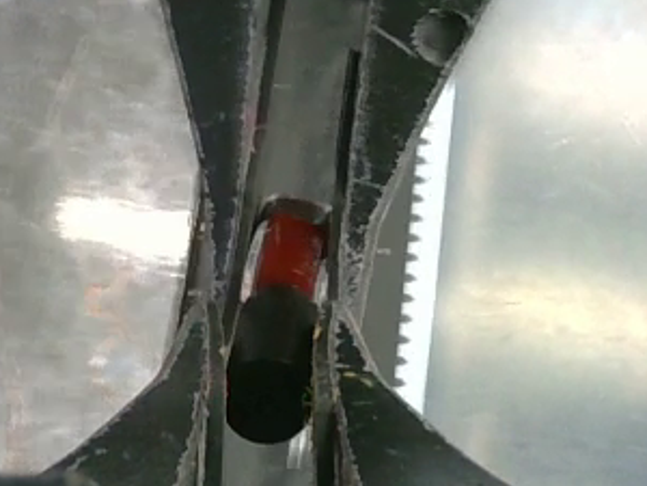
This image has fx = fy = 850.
Operator: Which is closer to where the photo was taken from, pixel (413, 186) or pixel (279, 204)?
Robot: Pixel (279, 204).
Operator: How far apart are pixel (50, 152) and pixel (272, 189) in real space, point to point? Measure in centimetres. Spell it out.
Robot: Twenty-six centimetres.
Operator: Does the camera see pixel (272, 189) at a greater distance than pixel (233, 394)? Return a boolean.
Robot: True
Operator: At what distance from the camera does pixel (50, 152) appear? Measure in centimetres. Spell it out.
Robot: Thirty-eight centimetres.
Operator: what depth is pixel (639, 303) at
Measure in centimetres. Spell it out.
Robot: Fifty-two centimetres.
